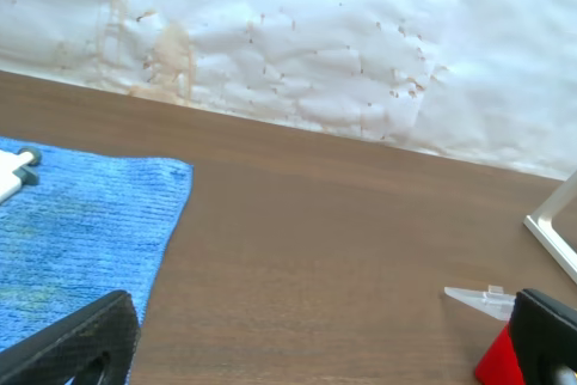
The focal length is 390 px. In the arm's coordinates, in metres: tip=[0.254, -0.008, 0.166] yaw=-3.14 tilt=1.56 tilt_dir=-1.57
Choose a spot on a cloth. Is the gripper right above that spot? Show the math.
Cloth: at (60, 252)
Spot straight below the gripper: below the picture
Error right in the picture ~ -0.169 m
Error up in the picture ~ 0.152 m
Picture right, in the arm's axes = (cos(yaw), sin(yaw)) = (cos(-3.14), sin(-3.14)) = (-1.000, -0.002)
Picture up, in the arm's axes = (-sin(yaw), cos(yaw)) = (0.002, -1.000)
Move = error right * picture right + error up * picture up = -0.169 * (-1.000, -0.002) + 0.152 * (0.002, -1.000) = (0.169, -0.152) m
Target = tip + move = (0.254, -0.008) + (0.169, -0.152) = (0.423, -0.160) m
Length of the move = sqrt(0.169**2 + (-0.152)**2) = 0.227 m
Lined up (within 0.02 m)? 0.227 >= 0.02, so no
